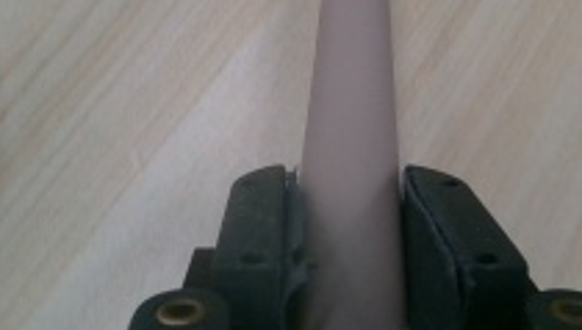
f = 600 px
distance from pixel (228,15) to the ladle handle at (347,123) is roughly 5.5 centimeters
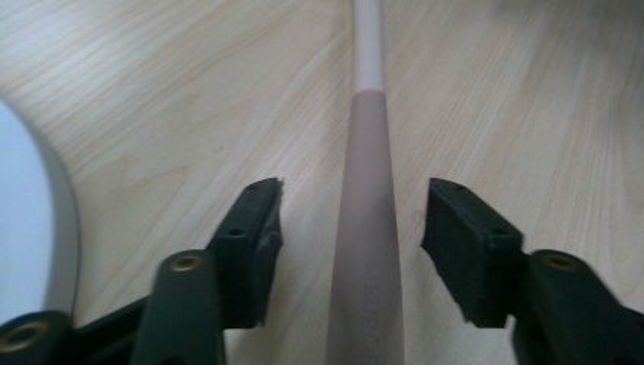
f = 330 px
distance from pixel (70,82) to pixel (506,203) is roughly 19.5 centimeters
